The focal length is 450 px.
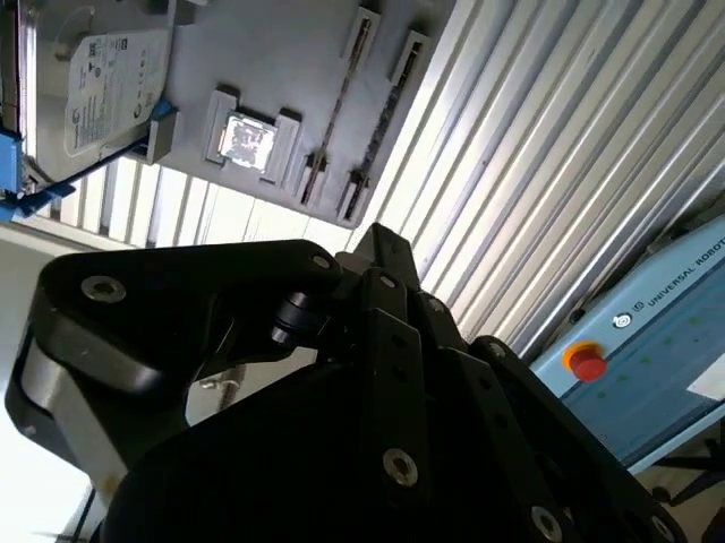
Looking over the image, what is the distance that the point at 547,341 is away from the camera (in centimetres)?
45.7

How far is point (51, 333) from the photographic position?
6.9 centimetres

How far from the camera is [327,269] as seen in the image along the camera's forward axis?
0.365 feet

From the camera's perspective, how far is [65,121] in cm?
21.5

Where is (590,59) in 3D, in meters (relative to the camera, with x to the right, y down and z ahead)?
(0.165, -0.152, 0.319)

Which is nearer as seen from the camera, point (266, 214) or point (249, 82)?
point (249, 82)

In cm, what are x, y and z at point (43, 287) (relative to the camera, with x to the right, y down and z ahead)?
(-5.0, 0.3, 7.0)

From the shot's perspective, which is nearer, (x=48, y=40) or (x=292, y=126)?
(x=48, y=40)

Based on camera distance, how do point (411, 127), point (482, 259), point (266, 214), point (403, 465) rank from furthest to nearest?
1. point (482, 259)
2. point (266, 214)
3. point (411, 127)
4. point (403, 465)

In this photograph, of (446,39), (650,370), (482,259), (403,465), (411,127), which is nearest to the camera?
(403,465)

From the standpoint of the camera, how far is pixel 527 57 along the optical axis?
319 millimetres

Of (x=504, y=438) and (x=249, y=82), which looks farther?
(x=249, y=82)

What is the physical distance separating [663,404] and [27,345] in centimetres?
54.9

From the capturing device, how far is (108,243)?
39.1cm

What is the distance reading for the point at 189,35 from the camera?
0.303 meters

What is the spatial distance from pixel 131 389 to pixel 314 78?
0.294 meters

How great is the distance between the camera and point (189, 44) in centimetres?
30.6

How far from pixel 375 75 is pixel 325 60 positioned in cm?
3.6

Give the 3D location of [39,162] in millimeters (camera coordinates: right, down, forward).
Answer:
(-150, -50, 206)

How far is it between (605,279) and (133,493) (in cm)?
44.7

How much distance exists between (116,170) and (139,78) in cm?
11.0

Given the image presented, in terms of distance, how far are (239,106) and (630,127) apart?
29.9 cm

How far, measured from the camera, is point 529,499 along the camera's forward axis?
66mm
